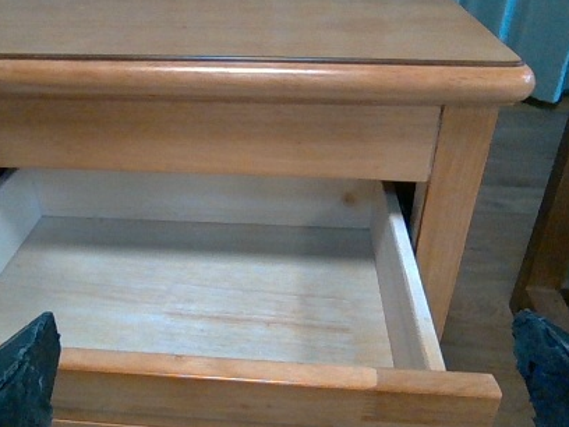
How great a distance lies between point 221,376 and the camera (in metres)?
0.256

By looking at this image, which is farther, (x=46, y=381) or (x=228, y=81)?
(x=228, y=81)

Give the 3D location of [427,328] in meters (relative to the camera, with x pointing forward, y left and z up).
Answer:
(0.337, -0.083, -0.068)

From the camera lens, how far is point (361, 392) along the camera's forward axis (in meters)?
0.257

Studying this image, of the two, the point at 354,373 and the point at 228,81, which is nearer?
the point at 354,373

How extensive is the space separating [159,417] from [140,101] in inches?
8.45

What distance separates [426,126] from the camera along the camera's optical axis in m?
0.390

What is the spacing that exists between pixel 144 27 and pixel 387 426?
34.0 cm

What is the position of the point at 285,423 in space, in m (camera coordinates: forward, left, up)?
(0.271, 0.000, -0.101)

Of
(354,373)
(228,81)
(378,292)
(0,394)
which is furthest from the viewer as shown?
(378,292)

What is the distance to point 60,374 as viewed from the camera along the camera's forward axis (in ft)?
0.847

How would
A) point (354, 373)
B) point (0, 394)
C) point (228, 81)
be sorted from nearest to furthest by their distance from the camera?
point (0, 394)
point (354, 373)
point (228, 81)

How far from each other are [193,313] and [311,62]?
212mm

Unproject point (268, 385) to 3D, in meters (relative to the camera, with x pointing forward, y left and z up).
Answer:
(0.256, 0.008, -0.079)

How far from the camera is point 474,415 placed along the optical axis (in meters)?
0.262

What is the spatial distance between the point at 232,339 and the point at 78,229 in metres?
0.205

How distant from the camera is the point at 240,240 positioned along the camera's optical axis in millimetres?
517

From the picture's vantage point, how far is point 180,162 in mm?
413

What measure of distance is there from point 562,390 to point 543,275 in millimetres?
882

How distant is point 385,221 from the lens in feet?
1.485

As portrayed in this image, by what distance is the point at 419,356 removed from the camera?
32.8 cm

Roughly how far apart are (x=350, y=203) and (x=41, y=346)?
44.5 cm

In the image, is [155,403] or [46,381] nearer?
[46,381]
